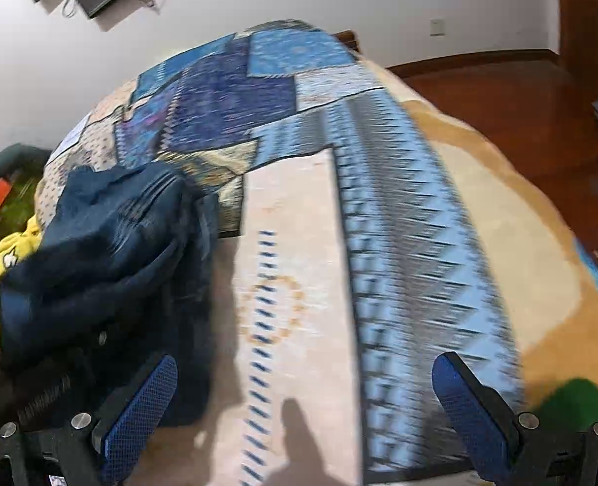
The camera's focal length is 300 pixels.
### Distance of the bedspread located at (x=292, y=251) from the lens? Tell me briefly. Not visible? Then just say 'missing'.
It's 0.217 m away.

